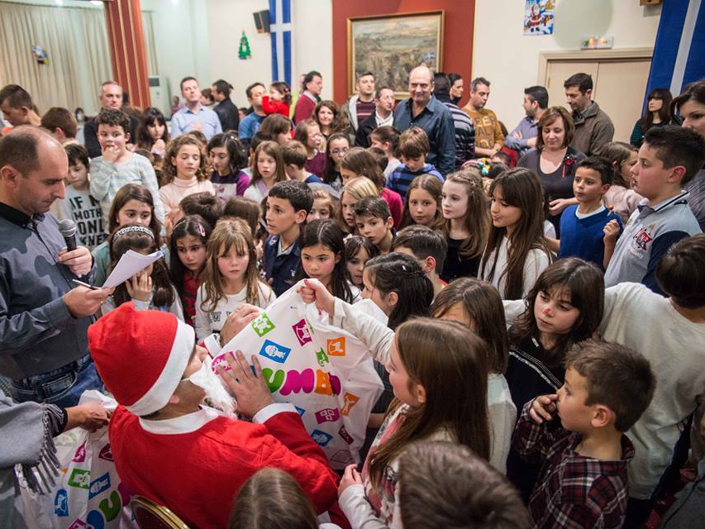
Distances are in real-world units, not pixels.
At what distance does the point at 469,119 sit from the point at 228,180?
2.77 metres

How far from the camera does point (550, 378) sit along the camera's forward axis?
5.83 ft

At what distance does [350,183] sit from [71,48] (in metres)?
10.1

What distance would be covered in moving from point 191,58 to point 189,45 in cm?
30

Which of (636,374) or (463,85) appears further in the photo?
(463,85)

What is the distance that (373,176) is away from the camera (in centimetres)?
379

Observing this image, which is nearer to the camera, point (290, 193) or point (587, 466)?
point (587, 466)

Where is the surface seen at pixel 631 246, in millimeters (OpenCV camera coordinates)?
(1318, -84, 2293)

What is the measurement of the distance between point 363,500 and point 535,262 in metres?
1.60

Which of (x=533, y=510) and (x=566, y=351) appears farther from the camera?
(x=566, y=351)

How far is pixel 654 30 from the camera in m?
6.49

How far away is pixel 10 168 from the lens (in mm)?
1813

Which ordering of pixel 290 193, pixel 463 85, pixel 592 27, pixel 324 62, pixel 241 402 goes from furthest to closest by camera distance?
pixel 324 62 > pixel 463 85 > pixel 592 27 > pixel 290 193 > pixel 241 402

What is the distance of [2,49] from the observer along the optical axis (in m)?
9.05

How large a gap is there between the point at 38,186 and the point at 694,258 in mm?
2448

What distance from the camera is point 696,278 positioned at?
5.36 ft

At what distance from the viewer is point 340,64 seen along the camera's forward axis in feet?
31.0

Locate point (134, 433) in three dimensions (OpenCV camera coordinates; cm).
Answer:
(-67, 52, 143)

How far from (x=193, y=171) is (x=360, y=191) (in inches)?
60.5

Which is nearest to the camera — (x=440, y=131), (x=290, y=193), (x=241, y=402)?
(x=241, y=402)

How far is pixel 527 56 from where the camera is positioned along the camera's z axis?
743cm

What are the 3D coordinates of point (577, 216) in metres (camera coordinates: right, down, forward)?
(1.43, -0.30, 3.07)

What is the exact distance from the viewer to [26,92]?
465cm
